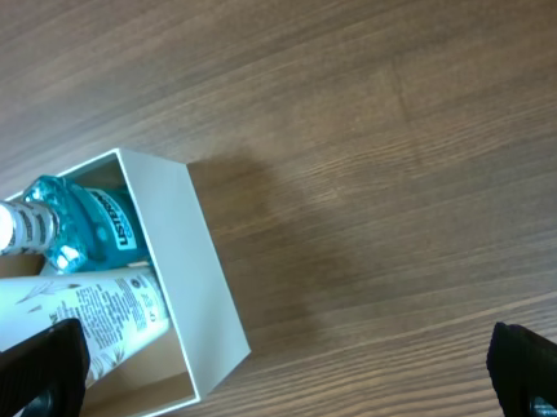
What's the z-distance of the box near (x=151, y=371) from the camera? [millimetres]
392 millimetres
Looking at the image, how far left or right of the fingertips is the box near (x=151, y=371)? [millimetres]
139 millimetres left
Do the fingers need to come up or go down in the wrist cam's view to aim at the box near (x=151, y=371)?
Down
